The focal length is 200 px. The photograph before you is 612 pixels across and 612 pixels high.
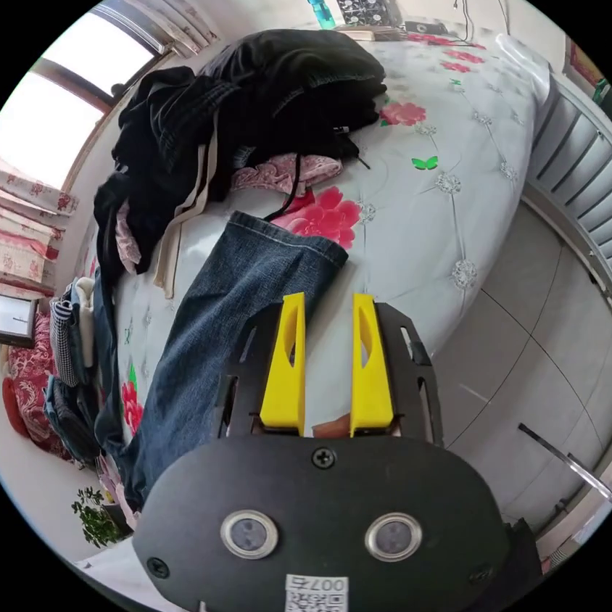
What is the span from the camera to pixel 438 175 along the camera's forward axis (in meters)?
0.194

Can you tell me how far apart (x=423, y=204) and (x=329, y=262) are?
13.8 centimetres

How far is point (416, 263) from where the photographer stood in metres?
0.197

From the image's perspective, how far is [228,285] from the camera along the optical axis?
267mm

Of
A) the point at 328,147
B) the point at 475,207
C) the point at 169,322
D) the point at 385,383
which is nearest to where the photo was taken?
the point at 385,383

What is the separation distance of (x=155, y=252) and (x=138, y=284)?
0.337 ft

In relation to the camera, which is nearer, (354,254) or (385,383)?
(385,383)

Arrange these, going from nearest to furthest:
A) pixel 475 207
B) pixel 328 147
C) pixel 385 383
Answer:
1. pixel 385 383
2. pixel 475 207
3. pixel 328 147

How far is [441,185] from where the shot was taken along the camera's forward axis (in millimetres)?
192

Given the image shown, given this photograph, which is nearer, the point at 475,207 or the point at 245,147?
the point at 475,207

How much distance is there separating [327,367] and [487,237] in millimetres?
242

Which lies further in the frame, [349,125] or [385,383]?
[349,125]

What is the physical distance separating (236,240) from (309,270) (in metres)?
0.124

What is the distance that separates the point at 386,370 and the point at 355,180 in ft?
0.851

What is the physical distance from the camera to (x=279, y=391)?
2.74 inches

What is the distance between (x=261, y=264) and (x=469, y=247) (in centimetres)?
24.5

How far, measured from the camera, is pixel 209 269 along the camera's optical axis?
0.272 meters

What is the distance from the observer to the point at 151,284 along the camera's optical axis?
15.65 inches

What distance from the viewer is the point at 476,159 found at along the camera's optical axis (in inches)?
6.76

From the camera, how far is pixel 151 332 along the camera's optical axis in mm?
368

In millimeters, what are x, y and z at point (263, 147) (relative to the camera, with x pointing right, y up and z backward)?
(-70, 248, -260)

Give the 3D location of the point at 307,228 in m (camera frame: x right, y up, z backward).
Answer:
(0.001, 0.103, -0.258)

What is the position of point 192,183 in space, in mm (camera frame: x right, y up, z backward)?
(-201, 210, -286)
